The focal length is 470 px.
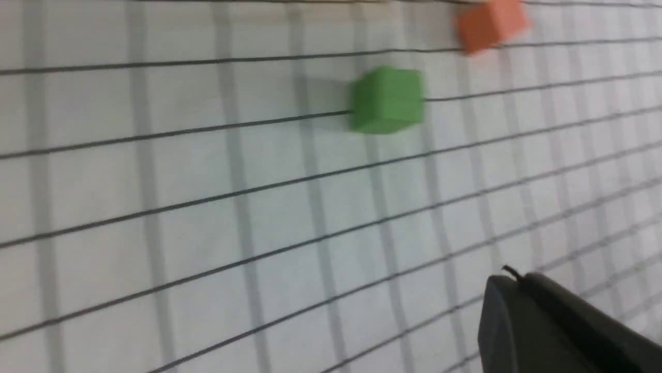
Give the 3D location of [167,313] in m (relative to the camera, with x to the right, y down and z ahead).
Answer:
(-0.088, 0.065, 0.250)

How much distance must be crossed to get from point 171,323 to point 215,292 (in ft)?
0.089

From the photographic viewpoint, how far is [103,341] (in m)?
0.233

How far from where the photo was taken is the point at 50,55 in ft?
0.796

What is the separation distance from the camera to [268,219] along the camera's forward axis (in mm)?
283

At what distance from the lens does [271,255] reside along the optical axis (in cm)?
28.2

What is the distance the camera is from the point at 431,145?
14.14 inches

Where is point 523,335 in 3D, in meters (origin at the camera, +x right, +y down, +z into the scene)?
(0.036, 0.028, 0.090)

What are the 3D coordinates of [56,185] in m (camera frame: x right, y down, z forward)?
(-0.138, -0.003, 0.234)

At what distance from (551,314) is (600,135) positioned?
0.448 metres

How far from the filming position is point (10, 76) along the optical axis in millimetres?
233

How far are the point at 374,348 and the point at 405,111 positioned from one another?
0.157 m

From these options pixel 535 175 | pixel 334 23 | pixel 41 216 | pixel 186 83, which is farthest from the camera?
pixel 535 175

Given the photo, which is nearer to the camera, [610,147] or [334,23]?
[334,23]

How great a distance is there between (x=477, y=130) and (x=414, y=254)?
12.6 centimetres

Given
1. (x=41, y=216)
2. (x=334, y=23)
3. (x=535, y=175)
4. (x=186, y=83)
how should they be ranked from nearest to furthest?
1. (x=41, y=216)
2. (x=186, y=83)
3. (x=334, y=23)
4. (x=535, y=175)

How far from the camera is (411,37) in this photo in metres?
0.361

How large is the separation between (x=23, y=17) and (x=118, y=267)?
0.137 metres

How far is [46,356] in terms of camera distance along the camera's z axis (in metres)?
0.221

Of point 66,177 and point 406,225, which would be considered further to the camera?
point 406,225

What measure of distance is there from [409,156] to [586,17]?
0.985 ft

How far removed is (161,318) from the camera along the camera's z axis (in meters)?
0.248

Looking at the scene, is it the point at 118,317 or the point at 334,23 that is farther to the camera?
the point at 334,23
